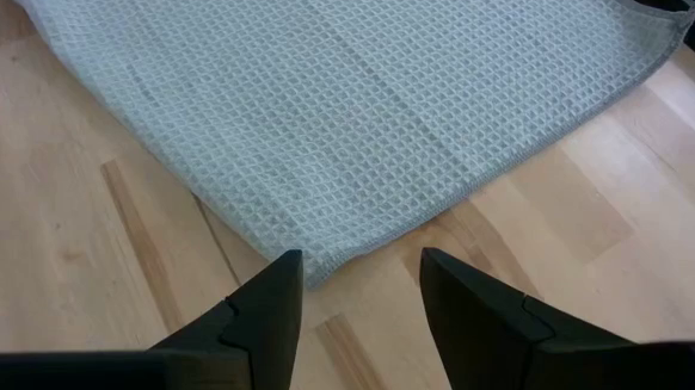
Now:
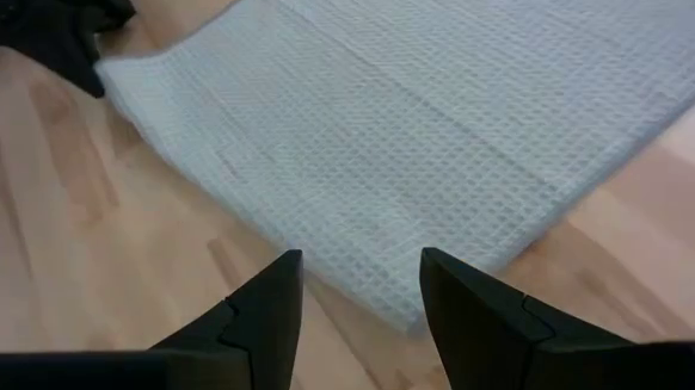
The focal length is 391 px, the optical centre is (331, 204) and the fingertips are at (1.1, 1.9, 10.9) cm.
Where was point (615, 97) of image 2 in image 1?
[533, 96]
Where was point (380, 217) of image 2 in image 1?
[296, 167]
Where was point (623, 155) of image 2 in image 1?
[529, 150]
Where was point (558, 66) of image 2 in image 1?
[491, 56]
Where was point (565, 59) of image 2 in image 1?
[498, 50]
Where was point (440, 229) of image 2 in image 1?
[354, 189]
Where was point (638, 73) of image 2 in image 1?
[556, 79]
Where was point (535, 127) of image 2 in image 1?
[460, 108]
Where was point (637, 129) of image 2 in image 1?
[544, 129]
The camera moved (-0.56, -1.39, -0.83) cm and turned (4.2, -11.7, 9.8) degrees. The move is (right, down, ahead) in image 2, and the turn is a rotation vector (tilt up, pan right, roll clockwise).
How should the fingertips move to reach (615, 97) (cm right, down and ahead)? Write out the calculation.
Match in image 1: (533, 96)
Lens distortion: small
Without the rotation = (533, 96) rotated by (-4.2, 11.7, -9.8) degrees = (618, 70)
Disparity in y = 70 - 97 = -27 px
Pixels from centre = 70 - 204 = -134 px
Depth = (focal length · move down - pixels from centre · move ahead) / disparity = (391 · (-1.39) - (-134) · (-0.83)) / (-27) = (-543.49 - 111.22) / (-27) = -654.71 / (-27) = 24.2 cm
Right of the camera ≈ 17.8 cm
Down from the camera ≈ -6.8 cm
From the fingertips = (right, down, depth) - fingertips = (17.8, -6.8, 24.2) - (1.1, 1.9, 10.9) = (16.7, -8.7, 13.3) cm
Between the fingers? no
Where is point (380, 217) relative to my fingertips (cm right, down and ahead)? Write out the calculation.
Match in image 1: (296, 167)
Lens distortion: small
Without the rotation = (296, 167) rotated by (-4.2, 11.7, -9.8) degrees = (372, 195)
Disparity in y = 195 - 217 = -22 px
Pixels from centre = 195 - 204 = -9 px
Depth = (focal length · move down - pixels from centre · move ahead) / disparity = (391 · (-1.39) - (-9) · (-0.83)) / (-22) = (-543.49 - 7.47) / (-22) = -550.96 / (-22) = 25.0 cm
Right of the camera = (x - centre x) · depth / focal length = (380 - 331) · 25.0 / 391 = 3.1 cm
Down from the camera = (y - centre y) · depth / focal length = (217 - 204) · 25.0 / 391 = 0.8 cm
From the fingertips = (right, down, depth) - fingertips = (3.1, 0.8, 25.0) - (1.1, 1.9, 10.9) = (2.0, -1.1, 14.1) cm
Between the fingers? no
